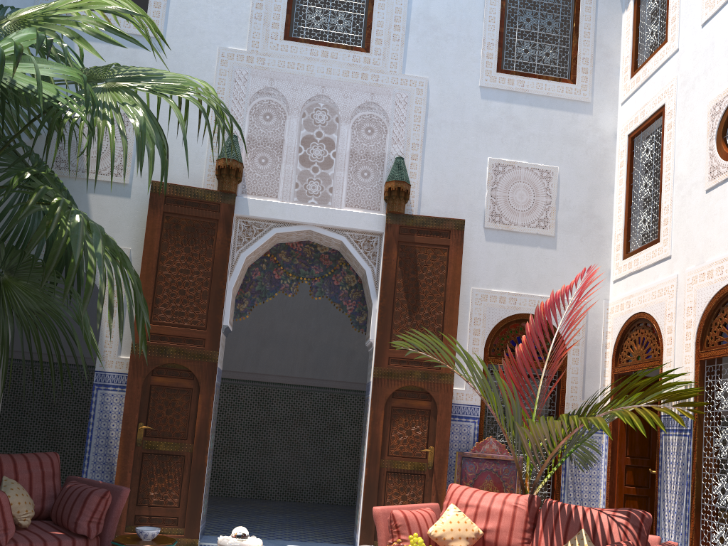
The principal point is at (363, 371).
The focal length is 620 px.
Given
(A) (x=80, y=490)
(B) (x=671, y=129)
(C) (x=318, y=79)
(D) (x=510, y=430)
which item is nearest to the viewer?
(A) (x=80, y=490)

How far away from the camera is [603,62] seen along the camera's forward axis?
4.92 m

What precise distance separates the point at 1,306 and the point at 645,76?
4.77 meters

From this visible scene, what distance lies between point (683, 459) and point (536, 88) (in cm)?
299

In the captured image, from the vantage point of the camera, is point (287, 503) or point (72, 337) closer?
point (72, 337)

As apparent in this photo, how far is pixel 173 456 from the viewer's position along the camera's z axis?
419cm

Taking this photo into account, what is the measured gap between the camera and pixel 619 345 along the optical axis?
4.56 meters

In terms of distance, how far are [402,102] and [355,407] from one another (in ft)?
11.6

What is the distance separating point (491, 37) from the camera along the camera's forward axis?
4814 millimetres

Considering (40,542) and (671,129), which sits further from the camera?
(671,129)

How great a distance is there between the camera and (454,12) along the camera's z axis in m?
4.81

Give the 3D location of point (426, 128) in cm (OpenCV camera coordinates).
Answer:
(47, -183, 469)

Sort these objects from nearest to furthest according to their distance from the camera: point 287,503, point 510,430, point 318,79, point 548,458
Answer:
point 548,458 < point 510,430 < point 318,79 < point 287,503

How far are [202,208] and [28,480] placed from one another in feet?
7.01

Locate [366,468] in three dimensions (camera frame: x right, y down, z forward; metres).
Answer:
(0.02, 0.67, 4.33)

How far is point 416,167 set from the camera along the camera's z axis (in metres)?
4.65

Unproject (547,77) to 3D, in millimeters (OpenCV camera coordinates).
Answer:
(1431, -2291, 4849)

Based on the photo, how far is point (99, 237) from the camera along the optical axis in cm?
291

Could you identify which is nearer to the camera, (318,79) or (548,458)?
(548,458)

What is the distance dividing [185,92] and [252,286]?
5.68ft

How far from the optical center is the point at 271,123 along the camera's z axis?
179 inches

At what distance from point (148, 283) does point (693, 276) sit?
3475 mm

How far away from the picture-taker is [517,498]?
10.8 ft
